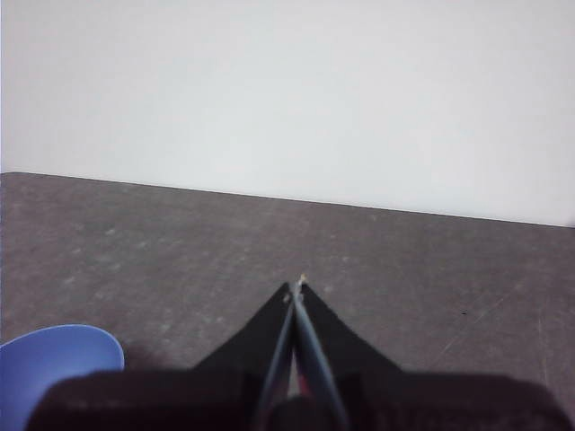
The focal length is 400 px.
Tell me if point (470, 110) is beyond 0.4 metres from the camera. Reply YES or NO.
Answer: YES
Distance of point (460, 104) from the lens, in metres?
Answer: 0.699 metres
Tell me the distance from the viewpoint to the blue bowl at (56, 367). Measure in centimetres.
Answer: 42.1 centimetres
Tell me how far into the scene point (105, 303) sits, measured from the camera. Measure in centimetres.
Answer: 55.8 centimetres
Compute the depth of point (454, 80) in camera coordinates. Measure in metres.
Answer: 0.682 metres
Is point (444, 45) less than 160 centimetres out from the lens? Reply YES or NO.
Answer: YES
